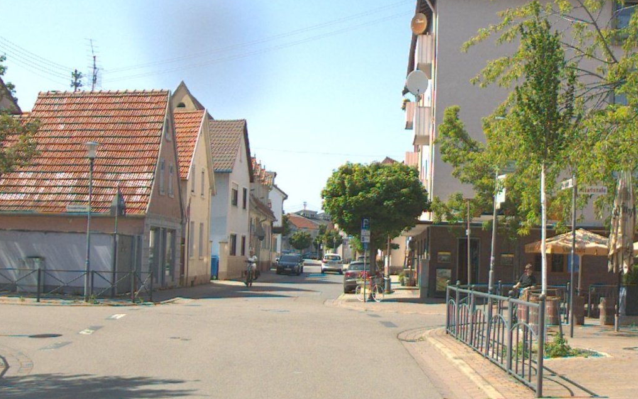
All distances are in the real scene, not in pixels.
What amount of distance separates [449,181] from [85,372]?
27887 mm

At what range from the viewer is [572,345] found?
16.1 m

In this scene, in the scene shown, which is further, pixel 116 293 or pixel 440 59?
pixel 440 59

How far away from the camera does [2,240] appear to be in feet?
114

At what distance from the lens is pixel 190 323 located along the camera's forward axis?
22566 millimetres

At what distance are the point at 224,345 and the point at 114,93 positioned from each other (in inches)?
1032

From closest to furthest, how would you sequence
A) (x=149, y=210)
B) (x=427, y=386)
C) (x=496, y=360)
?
(x=427, y=386) → (x=496, y=360) → (x=149, y=210)

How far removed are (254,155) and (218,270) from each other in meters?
14.6

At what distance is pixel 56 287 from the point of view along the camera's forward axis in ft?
112

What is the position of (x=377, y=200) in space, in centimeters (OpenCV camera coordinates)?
(215, 3, 3729)

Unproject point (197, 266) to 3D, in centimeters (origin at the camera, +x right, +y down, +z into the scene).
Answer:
(-571, 302, 4835)

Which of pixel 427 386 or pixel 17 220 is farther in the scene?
pixel 17 220

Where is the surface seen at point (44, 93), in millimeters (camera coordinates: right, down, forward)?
(-11335, -4141, 43160)

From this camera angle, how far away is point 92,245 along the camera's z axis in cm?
3382

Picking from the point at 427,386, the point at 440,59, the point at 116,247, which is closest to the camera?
the point at 427,386

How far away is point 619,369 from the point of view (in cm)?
1275

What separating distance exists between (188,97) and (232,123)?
25.0ft

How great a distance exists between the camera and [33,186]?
39.9m

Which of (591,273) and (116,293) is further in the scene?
(591,273)

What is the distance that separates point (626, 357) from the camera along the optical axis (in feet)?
46.6

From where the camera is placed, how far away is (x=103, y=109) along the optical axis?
137ft

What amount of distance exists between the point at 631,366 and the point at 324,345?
610 centimetres

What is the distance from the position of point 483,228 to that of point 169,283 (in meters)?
14.1
